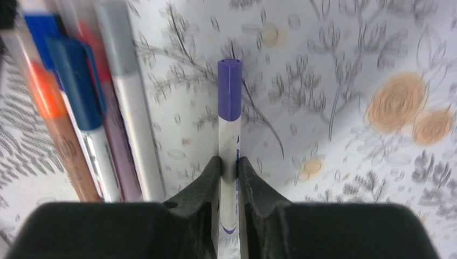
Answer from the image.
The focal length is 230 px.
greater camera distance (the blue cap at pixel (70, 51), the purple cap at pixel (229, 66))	The purple cap
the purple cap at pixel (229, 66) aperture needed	1.2 cm
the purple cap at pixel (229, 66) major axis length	3.2 cm
